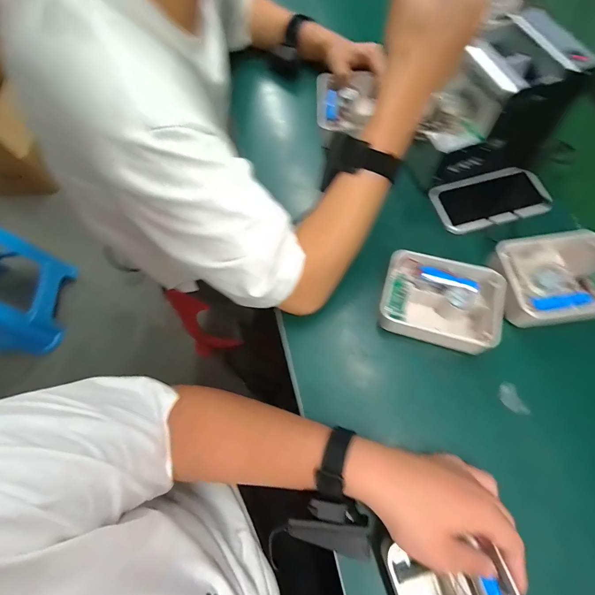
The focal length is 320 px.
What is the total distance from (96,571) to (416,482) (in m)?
0.238

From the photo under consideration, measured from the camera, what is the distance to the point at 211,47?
1.347ft

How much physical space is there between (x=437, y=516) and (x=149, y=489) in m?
0.247

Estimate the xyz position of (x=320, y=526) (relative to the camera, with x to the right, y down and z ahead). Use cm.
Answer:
(2.0, 19.8, 27.9)

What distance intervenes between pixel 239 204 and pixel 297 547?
1.379ft

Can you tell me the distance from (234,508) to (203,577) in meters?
0.123

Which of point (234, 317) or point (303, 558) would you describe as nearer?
point (303, 558)

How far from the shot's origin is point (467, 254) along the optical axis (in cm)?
47.6

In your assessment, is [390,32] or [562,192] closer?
[390,32]

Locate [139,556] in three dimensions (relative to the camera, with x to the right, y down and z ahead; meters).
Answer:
(-0.118, 0.193, 0.241)

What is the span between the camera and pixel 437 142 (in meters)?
0.435

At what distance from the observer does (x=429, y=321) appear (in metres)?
0.392

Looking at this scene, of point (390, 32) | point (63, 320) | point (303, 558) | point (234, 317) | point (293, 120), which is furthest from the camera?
point (63, 320)

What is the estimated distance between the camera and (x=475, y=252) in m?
0.467

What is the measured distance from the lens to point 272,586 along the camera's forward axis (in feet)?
1.243

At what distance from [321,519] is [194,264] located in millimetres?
271

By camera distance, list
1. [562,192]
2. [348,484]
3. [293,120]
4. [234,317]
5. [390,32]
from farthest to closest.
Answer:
[234,317] > [293,120] > [562,192] > [390,32] > [348,484]

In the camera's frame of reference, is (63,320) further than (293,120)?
Yes

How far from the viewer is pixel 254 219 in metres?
0.314

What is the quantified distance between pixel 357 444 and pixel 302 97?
59.5 cm

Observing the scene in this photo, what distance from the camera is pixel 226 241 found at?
1.053ft

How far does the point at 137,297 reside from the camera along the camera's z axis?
1326 mm

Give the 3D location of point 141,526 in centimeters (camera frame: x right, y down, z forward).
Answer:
(-12.4, 18.2, 25.6)
